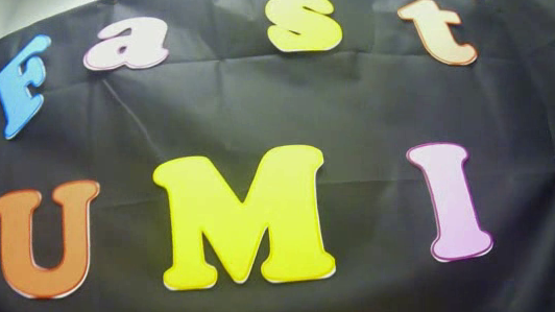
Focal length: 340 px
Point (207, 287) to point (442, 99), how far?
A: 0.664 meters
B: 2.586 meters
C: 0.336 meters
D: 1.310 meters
A: 0.664 meters
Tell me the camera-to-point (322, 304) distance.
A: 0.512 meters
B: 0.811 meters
A: 0.512 meters
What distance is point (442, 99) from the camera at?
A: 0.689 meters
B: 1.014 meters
A: 0.689 meters
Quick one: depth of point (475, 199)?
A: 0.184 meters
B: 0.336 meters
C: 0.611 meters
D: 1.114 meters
C: 0.611 meters
